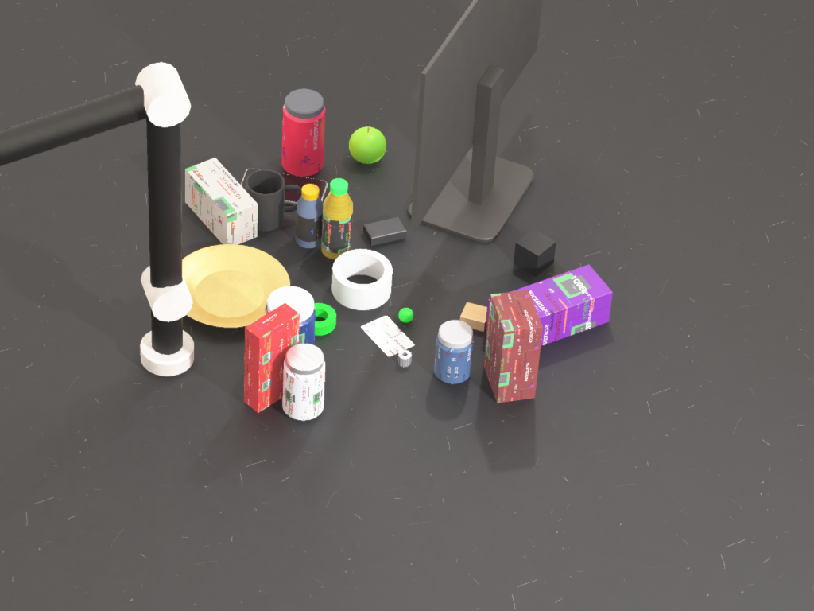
<question>Any idea how far the jar at x=454, y=352 is from the gear at x=404, y=358? Use metres. A rough figure will do. Format: JSON</question>
<answer>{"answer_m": 0.1}</answer>
<question>Any idea how far the point at x=592, y=517 is from the bottle at x=309, y=217? Use metres. A rough figure will do. Format: JSON</question>
<answer>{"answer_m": 0.8}</answer>
<question>Any idea how far the point at x=437, y=226 is from the point at x=498, y=84? Use metres. A rough figure will do. Format: JSON</question>
<answer>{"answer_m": 0.3}</answer>
<question>Any idea how far the point at x=789, y=394 is from the point at x=640, y=336? Use metres. A rough figure will do. Format: JSON</question>
<answer>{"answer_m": 0.3}</answer>
<question>Any idea how far the point at x=764, y=29 is from the point at x=100, y=335? Use metres. A rough figure will do. Format: JSON</question>
<answer>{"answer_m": 1.5}</answer>
<question>If I'm looking through this camera, how far away is the point at x=437, y=226? Use metres. A rough figure will do. Format: JSON</question>
<answer>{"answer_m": 5.2}</answer>
